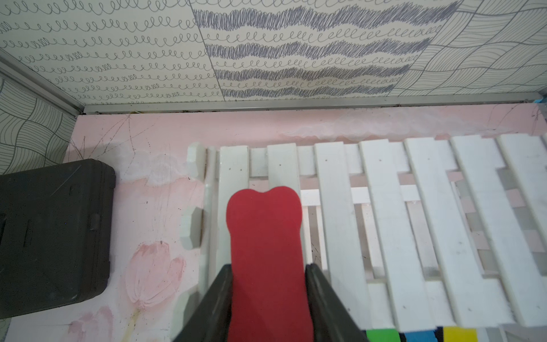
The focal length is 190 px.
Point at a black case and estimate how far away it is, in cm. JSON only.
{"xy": [55, 201], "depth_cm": 34.0}
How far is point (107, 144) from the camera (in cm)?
44.5
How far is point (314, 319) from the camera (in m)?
0.081
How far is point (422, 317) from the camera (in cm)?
9.7
